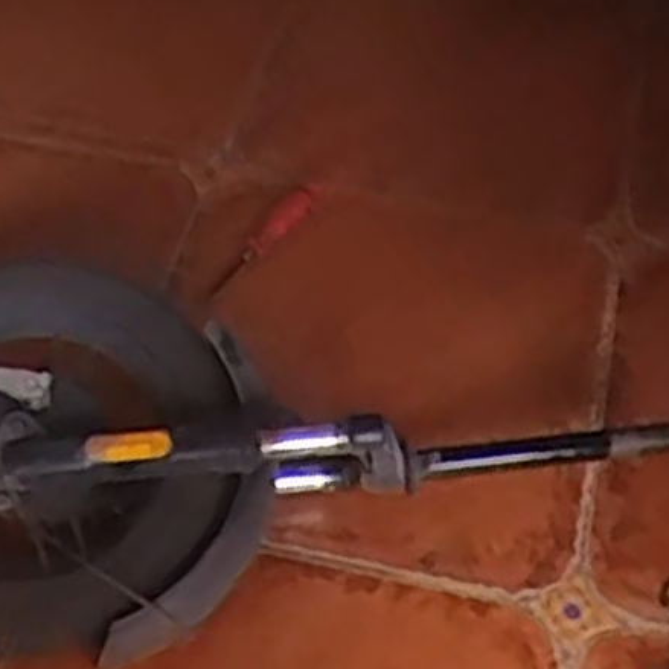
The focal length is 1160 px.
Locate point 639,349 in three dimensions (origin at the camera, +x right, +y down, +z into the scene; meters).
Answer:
(0.315, 0.016, 1.204)

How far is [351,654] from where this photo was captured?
100.0 centimetres

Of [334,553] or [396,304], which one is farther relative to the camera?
[396,304]

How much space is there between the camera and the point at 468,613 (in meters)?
1.015

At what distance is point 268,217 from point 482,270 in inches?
10.29

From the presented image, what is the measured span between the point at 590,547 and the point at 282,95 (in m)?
0.638

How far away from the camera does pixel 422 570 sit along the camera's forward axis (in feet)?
3.427

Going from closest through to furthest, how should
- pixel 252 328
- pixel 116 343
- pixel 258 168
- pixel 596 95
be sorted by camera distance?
pixel 116 343 → pixel 252 328 → pixel 258 168 → pixel 596 95

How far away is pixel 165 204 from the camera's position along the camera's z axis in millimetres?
1272

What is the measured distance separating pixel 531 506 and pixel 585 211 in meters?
0.517

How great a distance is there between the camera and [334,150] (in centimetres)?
139.3

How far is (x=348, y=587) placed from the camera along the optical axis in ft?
3.395

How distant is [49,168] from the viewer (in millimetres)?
1343

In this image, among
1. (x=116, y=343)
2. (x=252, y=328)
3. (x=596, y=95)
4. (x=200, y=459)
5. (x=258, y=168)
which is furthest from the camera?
(x=596, y=95)

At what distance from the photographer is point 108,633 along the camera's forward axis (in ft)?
3.112

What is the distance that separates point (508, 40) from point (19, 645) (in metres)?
0.977

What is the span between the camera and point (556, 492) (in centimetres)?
108.4

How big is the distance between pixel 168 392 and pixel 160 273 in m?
0.204

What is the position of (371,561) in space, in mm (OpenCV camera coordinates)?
(33, 207, 1053)

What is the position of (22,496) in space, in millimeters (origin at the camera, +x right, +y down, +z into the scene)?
(-258, 133, 955)

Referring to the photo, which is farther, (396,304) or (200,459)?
(396,304)

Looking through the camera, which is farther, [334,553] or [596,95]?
[596,95]

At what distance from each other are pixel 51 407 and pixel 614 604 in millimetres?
522
